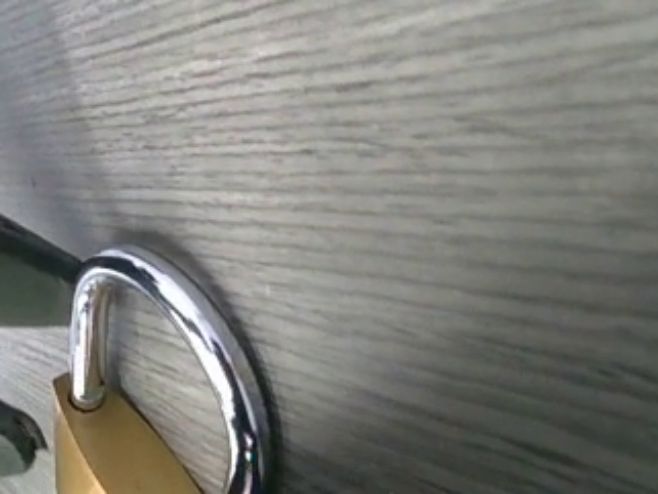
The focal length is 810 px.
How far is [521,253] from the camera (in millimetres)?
89

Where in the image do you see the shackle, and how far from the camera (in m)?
(210, 349), 0.137 m

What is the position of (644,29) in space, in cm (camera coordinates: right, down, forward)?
(2.5, -1.7, 6.6)

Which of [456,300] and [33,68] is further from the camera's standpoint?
[33,68]

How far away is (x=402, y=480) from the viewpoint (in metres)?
0.134

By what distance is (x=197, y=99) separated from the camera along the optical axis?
12.8cm

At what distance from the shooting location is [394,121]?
95 mm

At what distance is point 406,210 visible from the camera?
10.1cm

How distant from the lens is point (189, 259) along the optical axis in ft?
0.533

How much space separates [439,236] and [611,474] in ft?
0.109

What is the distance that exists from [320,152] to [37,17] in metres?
0.087

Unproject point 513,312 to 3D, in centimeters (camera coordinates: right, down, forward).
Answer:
(2.1, 0.8, 9.5)

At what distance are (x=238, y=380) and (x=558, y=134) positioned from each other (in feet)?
0.257

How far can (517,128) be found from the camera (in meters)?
0.081

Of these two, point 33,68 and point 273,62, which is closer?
point 273,62

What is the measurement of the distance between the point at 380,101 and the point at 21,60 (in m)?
0.114

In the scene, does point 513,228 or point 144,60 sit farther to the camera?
point 144,60

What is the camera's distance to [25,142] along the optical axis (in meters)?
0.196
